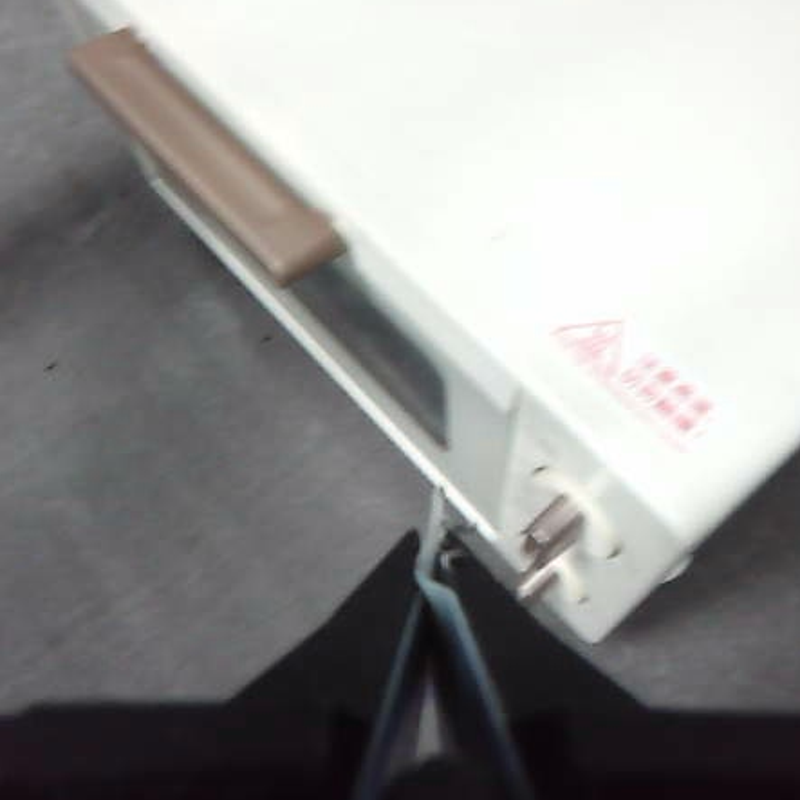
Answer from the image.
Q: How wide should I open the fingers to get around the brown bar handle @ column 288, row 233 (mm)?
A: roughly 24 millimetres
Q: Guess how far the brown bar handle @ column 288, row 233 is from the lens. (in mm)
A: It's roughly 261 millimetres from the lens.
